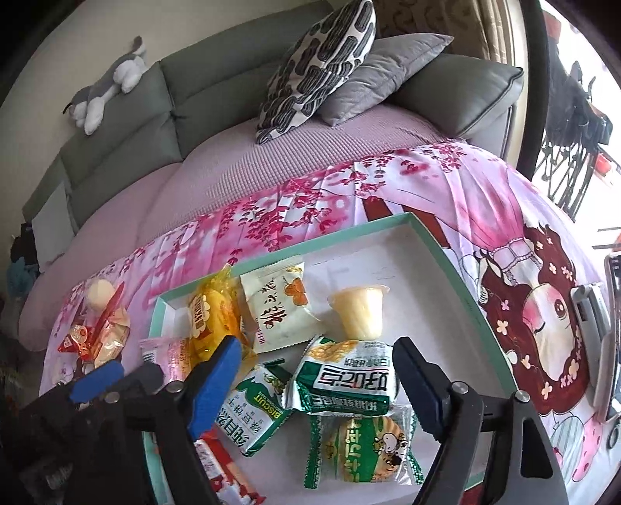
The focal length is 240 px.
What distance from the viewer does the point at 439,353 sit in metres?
0.160

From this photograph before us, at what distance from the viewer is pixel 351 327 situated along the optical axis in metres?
0.168

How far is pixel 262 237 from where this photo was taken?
292mm

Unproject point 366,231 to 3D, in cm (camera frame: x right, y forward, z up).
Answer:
(5.0, 22.7, 4.1)

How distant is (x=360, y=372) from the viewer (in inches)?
5.34

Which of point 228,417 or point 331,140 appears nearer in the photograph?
point 228,417

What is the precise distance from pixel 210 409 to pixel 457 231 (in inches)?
10.60

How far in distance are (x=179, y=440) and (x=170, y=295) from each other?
0.229 metres

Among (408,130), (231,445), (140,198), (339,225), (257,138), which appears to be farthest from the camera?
(140,198)

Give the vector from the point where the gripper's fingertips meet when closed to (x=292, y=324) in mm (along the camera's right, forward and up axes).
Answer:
(-19, 59, -4)

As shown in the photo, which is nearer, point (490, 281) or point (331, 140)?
point (490, 281)

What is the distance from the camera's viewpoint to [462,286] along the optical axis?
0.533 ft

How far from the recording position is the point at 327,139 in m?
0.410

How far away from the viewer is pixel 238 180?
0.410 metres

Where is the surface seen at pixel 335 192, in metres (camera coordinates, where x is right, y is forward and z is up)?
(0.028, 0.314, 0.111)

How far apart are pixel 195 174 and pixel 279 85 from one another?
28.8 cm

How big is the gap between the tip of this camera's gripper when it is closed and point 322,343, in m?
0.045

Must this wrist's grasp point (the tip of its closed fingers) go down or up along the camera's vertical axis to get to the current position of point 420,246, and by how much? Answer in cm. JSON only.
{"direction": "up", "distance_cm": 6.4}

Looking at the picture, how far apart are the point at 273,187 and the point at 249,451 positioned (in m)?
0.360

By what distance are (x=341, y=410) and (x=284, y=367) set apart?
2.65 inches

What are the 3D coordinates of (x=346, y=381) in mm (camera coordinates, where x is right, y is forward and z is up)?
(18, 130, -63)

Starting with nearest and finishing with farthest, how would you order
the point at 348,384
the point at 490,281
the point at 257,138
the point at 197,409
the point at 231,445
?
1. the point at 197,409
2. the point at 348,384
3. the point at 231,445
4. the point at 490,281
5. the point at 257,138

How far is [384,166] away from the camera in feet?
1.069

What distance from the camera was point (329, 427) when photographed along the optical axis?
0.134m

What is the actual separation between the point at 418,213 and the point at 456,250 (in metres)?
0.068

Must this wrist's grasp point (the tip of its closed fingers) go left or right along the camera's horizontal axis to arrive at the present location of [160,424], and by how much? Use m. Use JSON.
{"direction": "left", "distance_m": 0.047}

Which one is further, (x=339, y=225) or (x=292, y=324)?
(x=339, y=225)
